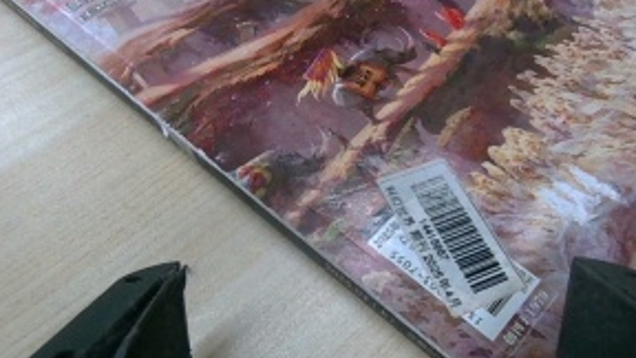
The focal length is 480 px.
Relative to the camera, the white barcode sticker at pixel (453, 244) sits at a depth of 11 cm.
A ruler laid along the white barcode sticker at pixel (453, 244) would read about 4 cm.
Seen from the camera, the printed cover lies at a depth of 13 cm.
